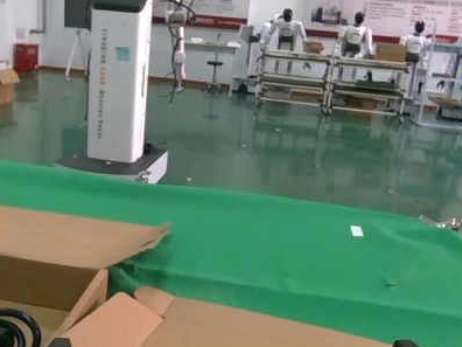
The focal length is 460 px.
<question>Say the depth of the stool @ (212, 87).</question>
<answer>679.6 cm</answer>
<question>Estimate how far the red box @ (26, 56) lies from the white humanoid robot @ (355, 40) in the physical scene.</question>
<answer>475.7 cm</answer>
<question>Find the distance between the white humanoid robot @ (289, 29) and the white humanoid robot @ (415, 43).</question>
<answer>166.1 cm</answer>
